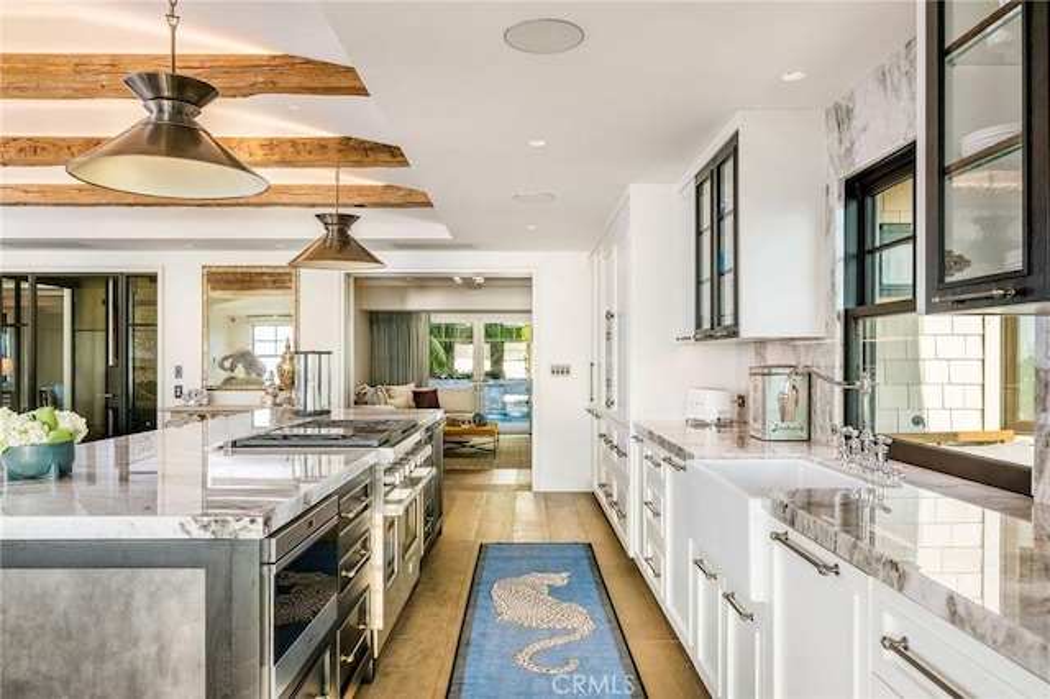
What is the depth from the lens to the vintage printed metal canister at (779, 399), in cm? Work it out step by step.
Edges: (779, 365), (779, 441)
True size across the view ≈ 33.2 cm
Size in the image = 441 − 365 = 76 px
Focal length ≈ 690 px
Depth = focal length × true size / size in the image = 690 × 33.2 / 76 = 301.4 cm
